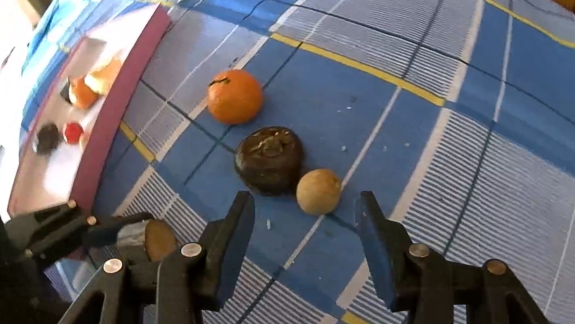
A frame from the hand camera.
1. Tell which is farther away: the orange at (x=236, y=97) or the small tan round fruit at (x=320, y=191).
the orange
2. Ignore everything else; how wide is the orange at (x=236, y=97)? A rough figure will do.
0.04 meters
3. How far does the dark wrinkled fruit at (x=269, y=164) lie from the point of view of this shot? A rough figure will do.
0.16 meters
